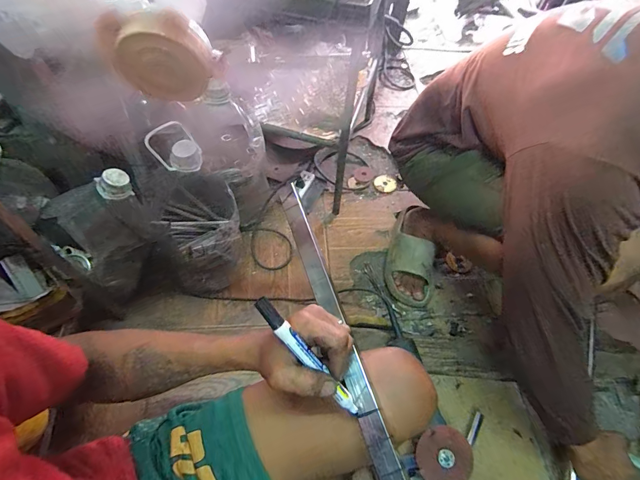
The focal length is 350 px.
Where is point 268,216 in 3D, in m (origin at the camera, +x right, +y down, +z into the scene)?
(-0.145, -0.065, 0.995)

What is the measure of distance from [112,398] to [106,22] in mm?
381

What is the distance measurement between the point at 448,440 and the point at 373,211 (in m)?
0.60

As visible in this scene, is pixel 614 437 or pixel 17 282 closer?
pixel 17 282

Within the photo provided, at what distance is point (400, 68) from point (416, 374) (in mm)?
1373

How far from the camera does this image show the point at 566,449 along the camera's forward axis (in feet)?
2.31

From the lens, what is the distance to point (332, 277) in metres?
0.91

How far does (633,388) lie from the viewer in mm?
784

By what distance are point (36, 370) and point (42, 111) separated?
1.574 feet

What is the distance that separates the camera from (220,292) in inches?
33.85

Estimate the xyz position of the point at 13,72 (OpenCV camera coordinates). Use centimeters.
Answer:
(-46.4, -25.4, 53.4)

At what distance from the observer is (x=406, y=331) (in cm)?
81.6

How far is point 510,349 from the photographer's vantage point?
0.80 metres

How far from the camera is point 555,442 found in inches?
27.91

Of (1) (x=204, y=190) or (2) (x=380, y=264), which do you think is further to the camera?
(2) (x=380, y=264)

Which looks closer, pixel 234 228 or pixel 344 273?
pixel 234 228

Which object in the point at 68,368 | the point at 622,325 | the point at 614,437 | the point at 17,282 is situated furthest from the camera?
the point at 622,325

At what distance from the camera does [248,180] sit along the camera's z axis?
0.81 m

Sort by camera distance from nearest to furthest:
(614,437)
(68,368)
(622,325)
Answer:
(68,368)
(614,437)
(622,325)

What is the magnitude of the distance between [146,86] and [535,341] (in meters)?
0.87

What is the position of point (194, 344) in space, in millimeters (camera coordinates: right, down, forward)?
(-139, 115, 390)

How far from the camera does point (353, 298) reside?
0.89 metres

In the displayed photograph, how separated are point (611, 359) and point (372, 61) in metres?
0.97
